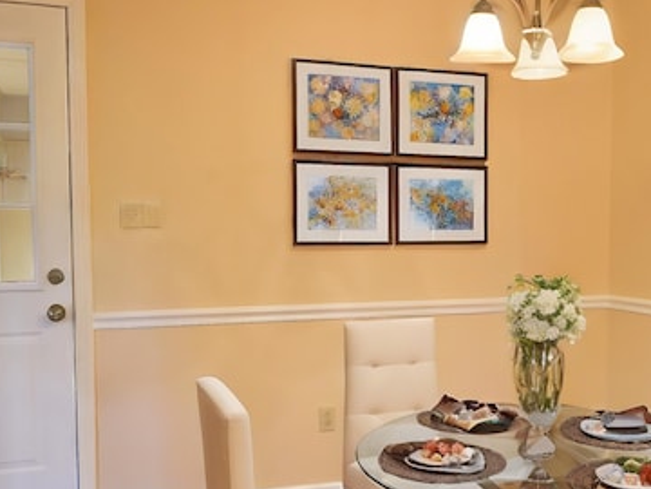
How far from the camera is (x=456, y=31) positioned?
3.59 meters

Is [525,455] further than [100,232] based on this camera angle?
No

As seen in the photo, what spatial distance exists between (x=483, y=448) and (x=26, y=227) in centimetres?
207

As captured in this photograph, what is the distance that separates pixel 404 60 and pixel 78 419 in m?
2.13

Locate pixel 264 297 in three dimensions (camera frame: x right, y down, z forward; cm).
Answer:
(-27, 24, 337)

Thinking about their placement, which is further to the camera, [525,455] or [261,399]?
[261,399]

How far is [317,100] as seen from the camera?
3388 millimetres

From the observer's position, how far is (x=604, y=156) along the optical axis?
12.5ft

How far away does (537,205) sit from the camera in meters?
3.73

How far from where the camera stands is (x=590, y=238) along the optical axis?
380cm

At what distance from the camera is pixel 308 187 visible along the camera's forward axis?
3.39 metres

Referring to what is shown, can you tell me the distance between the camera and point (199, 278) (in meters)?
3.29

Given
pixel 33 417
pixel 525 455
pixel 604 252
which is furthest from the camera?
pixel 604 252

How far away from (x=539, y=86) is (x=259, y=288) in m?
1.71

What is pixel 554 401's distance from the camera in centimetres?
203

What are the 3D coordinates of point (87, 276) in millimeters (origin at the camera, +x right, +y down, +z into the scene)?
(-969, 133, 3164)

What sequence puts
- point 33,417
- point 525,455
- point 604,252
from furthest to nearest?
point 604,252, point 33,417, point 525,455

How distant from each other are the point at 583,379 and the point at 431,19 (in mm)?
1964

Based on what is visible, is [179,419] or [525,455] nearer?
[525,455]

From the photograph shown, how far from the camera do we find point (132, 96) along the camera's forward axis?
10.5ft

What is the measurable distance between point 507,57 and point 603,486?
125cm

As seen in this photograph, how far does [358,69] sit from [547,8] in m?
1.08

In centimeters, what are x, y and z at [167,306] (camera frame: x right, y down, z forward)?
(-67, 27, 326)
